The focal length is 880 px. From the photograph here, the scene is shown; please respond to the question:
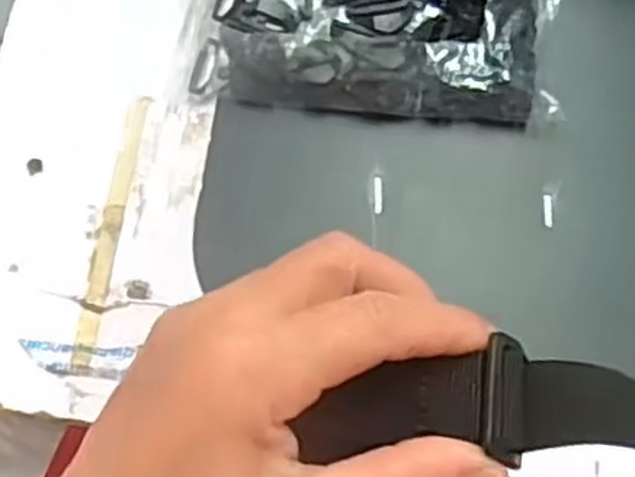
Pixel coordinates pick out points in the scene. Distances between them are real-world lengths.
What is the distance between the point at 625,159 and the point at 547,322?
0.087 meters

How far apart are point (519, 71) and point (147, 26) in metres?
0.185

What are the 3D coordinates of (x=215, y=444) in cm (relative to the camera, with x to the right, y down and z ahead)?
(-2.4, 4.9, 21.7)

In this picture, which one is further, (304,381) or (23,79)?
(23,79)

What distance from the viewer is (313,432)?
0.789ft

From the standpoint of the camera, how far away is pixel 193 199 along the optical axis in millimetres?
409

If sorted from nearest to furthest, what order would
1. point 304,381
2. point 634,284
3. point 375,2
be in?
1. point 304,381
2. point 634,284
3. point 375,2

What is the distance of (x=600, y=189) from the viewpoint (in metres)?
0.406

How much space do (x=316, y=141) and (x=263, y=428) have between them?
219 millimetres

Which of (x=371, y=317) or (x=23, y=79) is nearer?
(x=371, y=317)

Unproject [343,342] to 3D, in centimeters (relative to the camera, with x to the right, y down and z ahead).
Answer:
(0.7, 2.6, 22.7)

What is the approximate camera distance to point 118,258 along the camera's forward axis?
402 mm

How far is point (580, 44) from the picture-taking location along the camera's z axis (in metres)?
0.426

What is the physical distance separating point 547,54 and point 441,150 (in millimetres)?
74

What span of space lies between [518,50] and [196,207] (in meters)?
0.167

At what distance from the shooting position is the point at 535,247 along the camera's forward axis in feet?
1.314

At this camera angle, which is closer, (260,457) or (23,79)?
(260,457)

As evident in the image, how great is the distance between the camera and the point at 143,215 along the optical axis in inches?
16.02

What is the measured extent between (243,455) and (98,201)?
22.0cm

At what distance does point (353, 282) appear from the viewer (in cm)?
24.7

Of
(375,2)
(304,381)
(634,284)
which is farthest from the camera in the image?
(375,2)

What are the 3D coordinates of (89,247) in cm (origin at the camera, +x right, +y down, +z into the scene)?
(-10.4, 0.4, 40.4)

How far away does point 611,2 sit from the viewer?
1.422 feet
